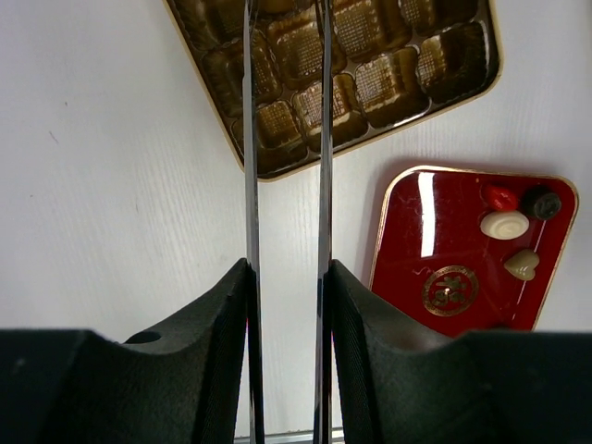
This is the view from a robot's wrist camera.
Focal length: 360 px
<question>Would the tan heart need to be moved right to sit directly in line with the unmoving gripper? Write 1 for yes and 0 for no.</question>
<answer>0</answer>
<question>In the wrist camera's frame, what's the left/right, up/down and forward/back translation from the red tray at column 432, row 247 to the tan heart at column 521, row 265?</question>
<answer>8.1 cm to the right; 1.7 cm down; 0.0 cm back.</answer>
